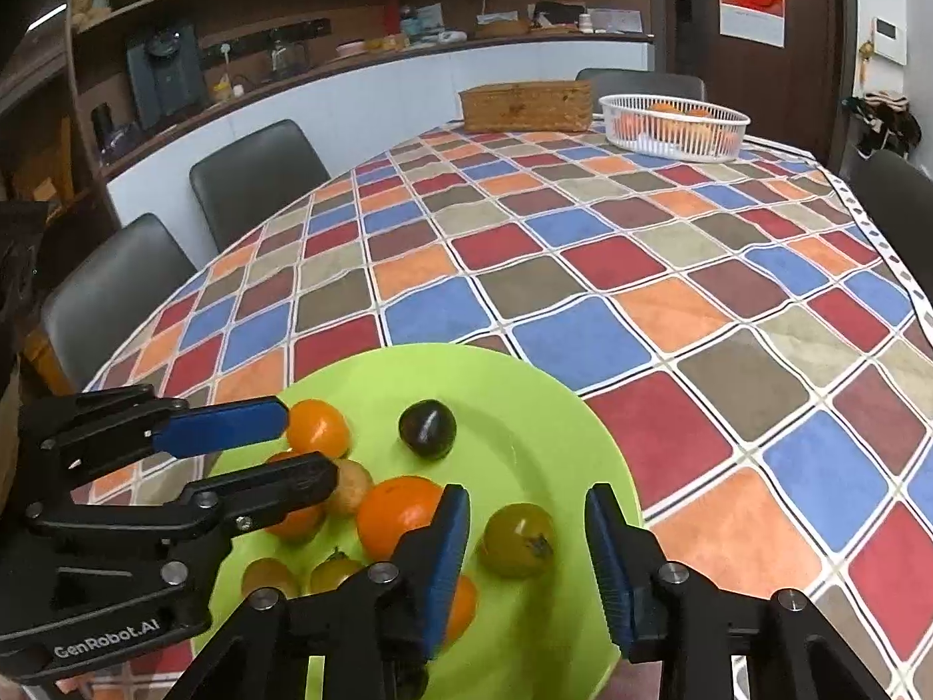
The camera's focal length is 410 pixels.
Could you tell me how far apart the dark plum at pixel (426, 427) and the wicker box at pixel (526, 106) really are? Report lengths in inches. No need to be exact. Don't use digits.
twenty-nine inches
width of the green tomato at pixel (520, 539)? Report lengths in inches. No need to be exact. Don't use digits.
one inch
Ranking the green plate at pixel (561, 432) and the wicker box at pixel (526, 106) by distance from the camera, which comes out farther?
the wicker box
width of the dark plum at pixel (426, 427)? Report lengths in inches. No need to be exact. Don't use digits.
one inch
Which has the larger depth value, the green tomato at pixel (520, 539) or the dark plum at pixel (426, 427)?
the dark plum
